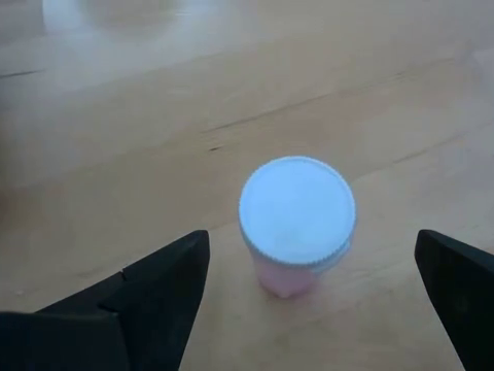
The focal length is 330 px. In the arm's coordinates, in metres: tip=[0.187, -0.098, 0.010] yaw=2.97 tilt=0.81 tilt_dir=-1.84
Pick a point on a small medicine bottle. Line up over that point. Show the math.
Small medicine bottle: pixel (295, 223)
Where the gripper would land: (307, 246)
Gap right in the picture: about -0.009 m
Gap up in the picture: about -0.006 m, after correcting for the viewing angle (in raw pixels, the point is above the landing spot)
Picture right, in the arm's axes = (cos(yaw), sin(yaw)) = (cos(2.97), sin(2.97)) = (-0.985, 0.171)
Picture up, in the arm's axes = (-sin(yaw), cos(yaw)) = (-0.171, -0.985)
Move = gap right * picture right + gap up * picture up = -0.009 * (-0.985, 0.171) + (-0.006) * (-0.171, -0.985) = (0.010, 0.004) m
Goal = tip + move = (0.187, -0.098) + (0.010, 0.004) = (0.197, -0.094) m
Length of the move = sqrt(0.010^2 + 0.004^2) = 0.011 m
Lined up before the move (within 0.02 m)? 0.011 < 0.02, so yes
